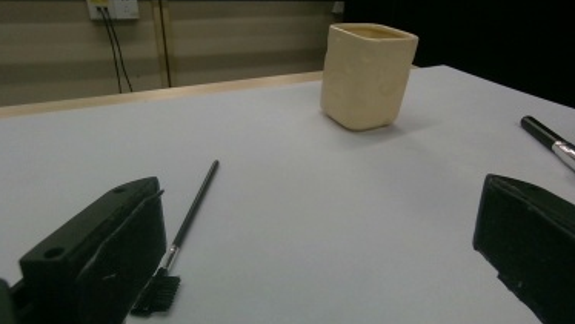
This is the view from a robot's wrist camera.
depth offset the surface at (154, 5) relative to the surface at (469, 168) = 98.2 centimetres
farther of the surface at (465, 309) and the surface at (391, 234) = The surface at (391, 234)
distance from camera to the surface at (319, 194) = 29.4 centimetres
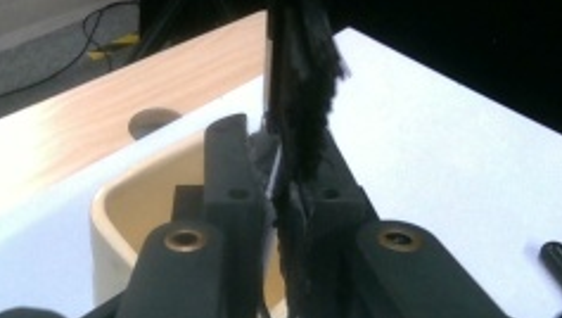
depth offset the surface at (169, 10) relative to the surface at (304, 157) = 131.4 centimetres
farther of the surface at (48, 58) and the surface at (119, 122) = The surface at (48, 58)
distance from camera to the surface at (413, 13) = 98.7 centimetres
